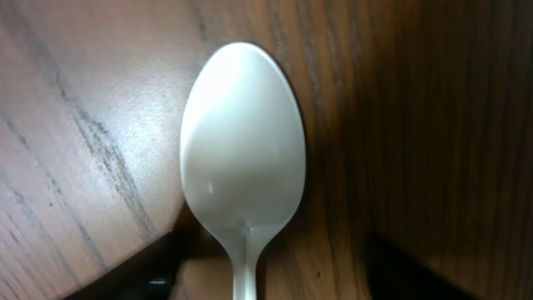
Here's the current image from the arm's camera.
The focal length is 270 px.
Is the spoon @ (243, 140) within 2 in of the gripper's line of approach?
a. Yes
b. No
a.

